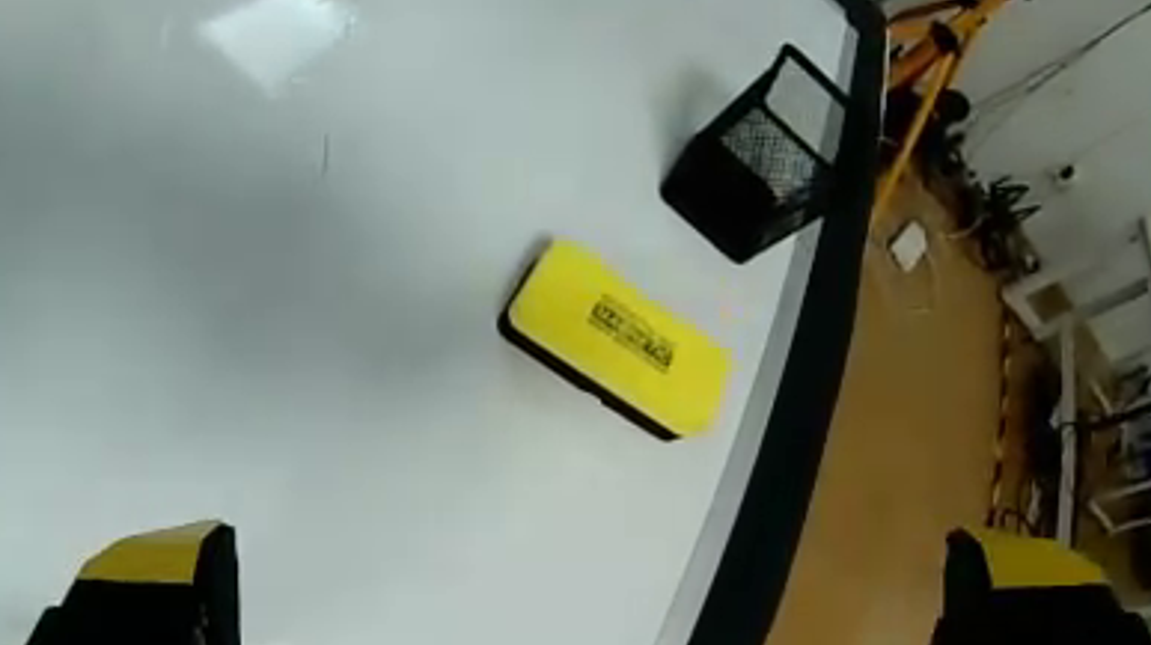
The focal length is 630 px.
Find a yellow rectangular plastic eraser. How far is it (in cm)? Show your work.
Position in the image: (581, 319)
Edges: (524, 279), (717, 408)
Apparent span = sqrt((717 - 524)^2 + (408 - 279)^2) = 232 px
Actual span: about 11.2 cm
Distance = focal length * actual span / apparent span = 630 * 11.2 / 232 = 30.4 cm
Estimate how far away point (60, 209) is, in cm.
20.6
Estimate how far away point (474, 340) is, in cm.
28.0
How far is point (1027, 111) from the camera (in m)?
2.143
